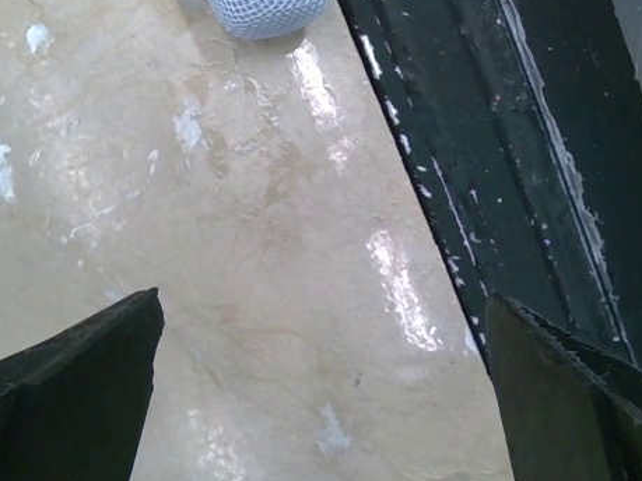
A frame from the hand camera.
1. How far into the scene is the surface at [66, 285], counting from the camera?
9 inches
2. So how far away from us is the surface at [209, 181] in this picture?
9 inches
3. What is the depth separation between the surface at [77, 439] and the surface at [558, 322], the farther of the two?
6 inches
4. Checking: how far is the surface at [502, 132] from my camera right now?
10 inches
